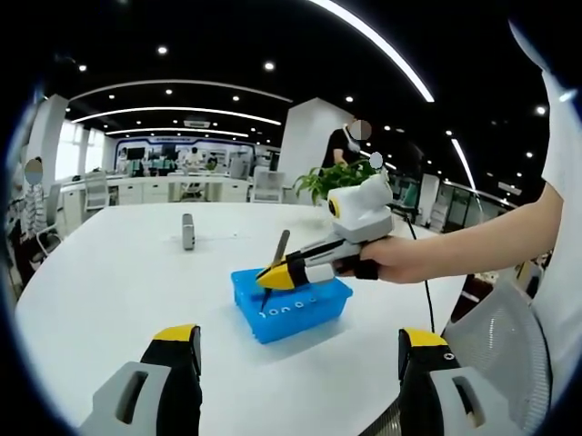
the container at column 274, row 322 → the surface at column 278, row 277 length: 5.8 cm.
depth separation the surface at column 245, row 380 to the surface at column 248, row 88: 249.0 cm.
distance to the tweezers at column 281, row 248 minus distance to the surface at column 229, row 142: -427.7 cm.
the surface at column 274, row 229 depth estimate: 72.1 cm.
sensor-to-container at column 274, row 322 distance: 21.7 cm.
